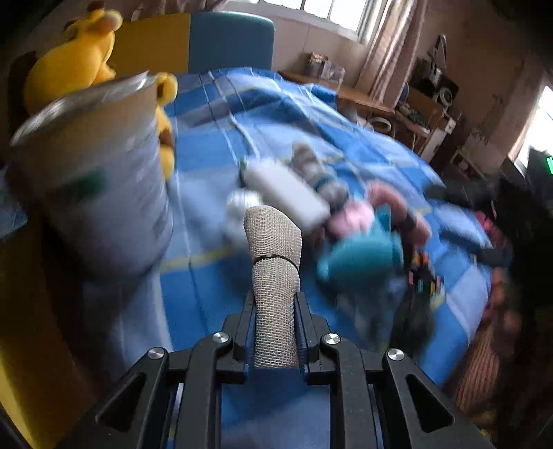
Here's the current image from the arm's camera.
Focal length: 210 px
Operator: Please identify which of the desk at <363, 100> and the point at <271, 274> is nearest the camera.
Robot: The point at <271, 274>
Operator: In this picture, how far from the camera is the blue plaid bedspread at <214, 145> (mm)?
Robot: 324 millimetres
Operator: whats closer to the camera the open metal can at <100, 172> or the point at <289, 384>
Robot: The open metal can at <100, 172>
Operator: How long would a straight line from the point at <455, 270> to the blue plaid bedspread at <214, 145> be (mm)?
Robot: 464 millimetres
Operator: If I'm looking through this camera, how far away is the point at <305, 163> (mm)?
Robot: 270 millimetres
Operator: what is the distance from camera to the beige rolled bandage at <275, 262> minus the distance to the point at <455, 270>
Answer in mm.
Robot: -136 millimetres
